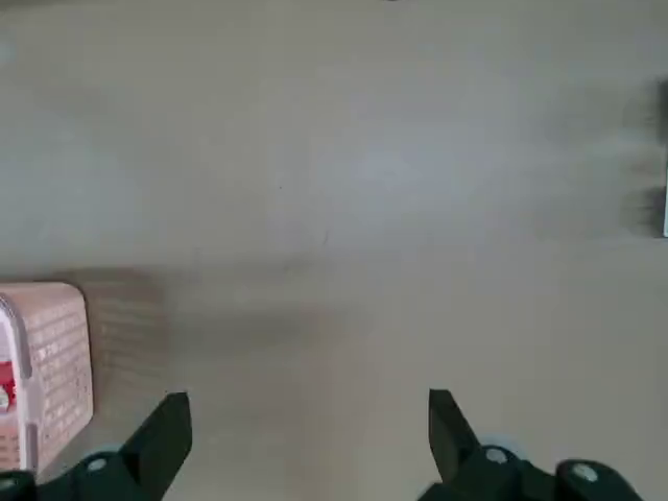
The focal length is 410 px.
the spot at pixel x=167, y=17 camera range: 0.569 metres.
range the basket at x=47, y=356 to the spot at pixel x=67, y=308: 0.071 metres.
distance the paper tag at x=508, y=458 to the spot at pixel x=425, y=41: No paper tag visible.
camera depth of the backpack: Not found.
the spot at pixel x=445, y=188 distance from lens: 0.589 metres.
